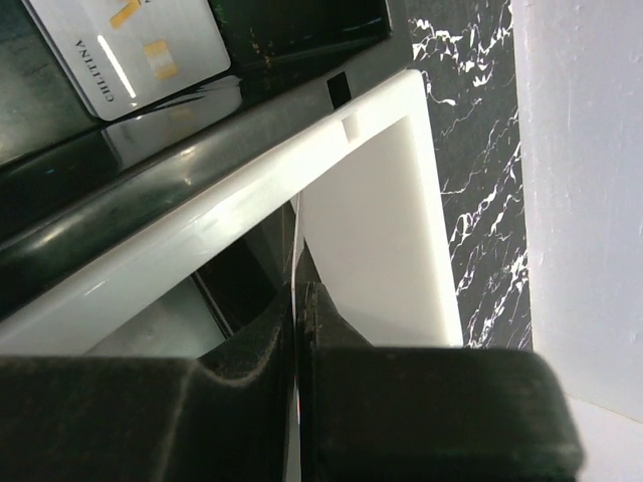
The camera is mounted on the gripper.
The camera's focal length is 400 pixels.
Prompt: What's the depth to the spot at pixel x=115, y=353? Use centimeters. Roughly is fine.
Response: 14 centimeters

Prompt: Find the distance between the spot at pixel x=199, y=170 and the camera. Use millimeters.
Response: 71 millimeters

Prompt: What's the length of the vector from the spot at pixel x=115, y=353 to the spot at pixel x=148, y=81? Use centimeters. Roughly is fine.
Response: 9 centimeters

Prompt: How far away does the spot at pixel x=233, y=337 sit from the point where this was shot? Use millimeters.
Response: 89 millimeters

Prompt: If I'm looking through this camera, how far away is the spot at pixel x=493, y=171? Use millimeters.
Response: 360 millimeters

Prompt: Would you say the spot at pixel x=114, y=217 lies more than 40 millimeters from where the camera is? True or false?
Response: True

